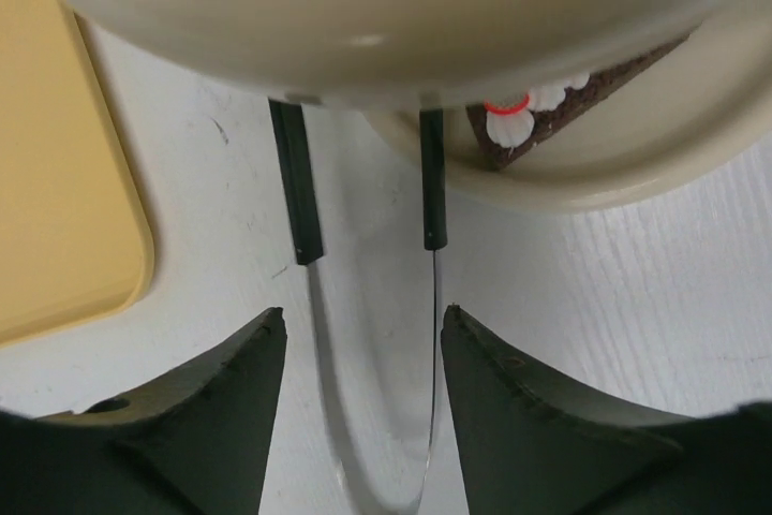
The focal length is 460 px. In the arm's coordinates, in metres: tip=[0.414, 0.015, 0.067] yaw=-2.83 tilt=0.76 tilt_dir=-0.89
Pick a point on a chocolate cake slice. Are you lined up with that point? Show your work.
Chocolate cake slice: pixel (529, 118)
Spot straight below the gripper: (403, 283)
Gap right in the image ≈ 0.047 m
Gap up in the image ≈ 0.062 m
Image right, in the arm's axes = (cos(yaw), sin(yaw)) = (cos(-2.83), sin(-2.83)) = (-0.952, -0.307)
Image up, in the arm's axes = (-sin(yaw), cos(yaw)) = (0.307, -0.952)
Move = gap right × image right + gap up × image up = 0.047 × (-0.952, -0.307) + 0.062 × (0.307, -0.952) = (-0.026, -0.073) m
Goal = tip + move = (0.414, 0.015) + (-0.026, -0.073) = (0.388, -0.058) m
Length of the move = √((-0.026)² + (-0.073)²) = 0.077 m
Lined up (within 0.02 m)? 0.077 ≥ 0.02, so no
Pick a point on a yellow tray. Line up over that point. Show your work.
Yellow tray: pixel (33, 238)
Spot straight below the gripper: (403, 283)
Gap right in the image ≈ -0.209 m
Gap up in the image ≈ 0.011 m
Image right, in the arm's axes = (cos(yaw), sin(yaw)) = (cos(-2.83), sin(-2.83)) = (-0.952, -0.307)
Image up, in the arm's axes = (-sin(yaw), cos(yaw)) = (0.307, -0.952)
Move = gap right × image right + gap up × image up = -0.209 × (-0.952, -0.307) + 0.011 × (0.307, -0.952) = (0.202, 0.054) m
Goal = tip + move = (0.414, 0.015) + (0.202, 0.054) = (0.616, 0.069) m
Length of the move = √(0.202² + 0.054²) = 0.209 m
Lined up before moving (within 0.02 m)? 0.209 ≥ 0.02, so no
